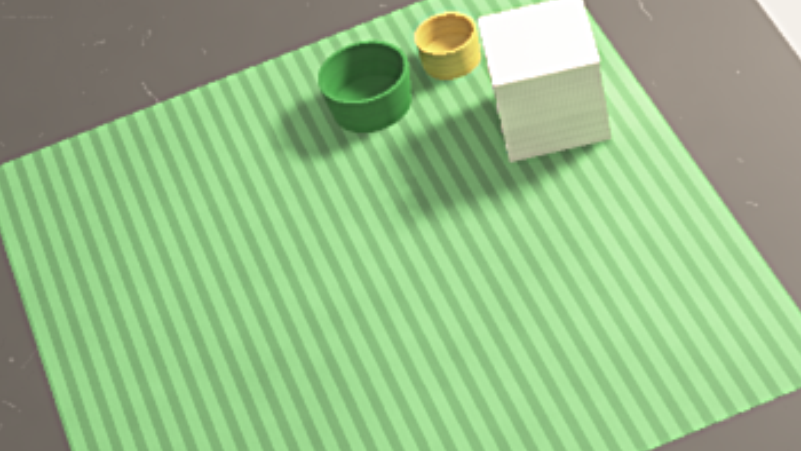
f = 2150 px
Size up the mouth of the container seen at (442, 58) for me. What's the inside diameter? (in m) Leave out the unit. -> 0.03
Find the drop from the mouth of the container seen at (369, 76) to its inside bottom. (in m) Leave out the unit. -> 0.02
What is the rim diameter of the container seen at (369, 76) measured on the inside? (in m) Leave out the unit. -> 0.04
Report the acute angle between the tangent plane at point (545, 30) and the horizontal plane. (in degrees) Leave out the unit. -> 0
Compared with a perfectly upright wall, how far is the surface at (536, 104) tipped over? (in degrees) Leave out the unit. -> 0
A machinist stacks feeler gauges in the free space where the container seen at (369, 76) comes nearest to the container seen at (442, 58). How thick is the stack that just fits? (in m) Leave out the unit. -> 0.01
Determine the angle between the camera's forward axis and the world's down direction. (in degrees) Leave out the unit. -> 46
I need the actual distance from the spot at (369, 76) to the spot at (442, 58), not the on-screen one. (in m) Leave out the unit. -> 0.04
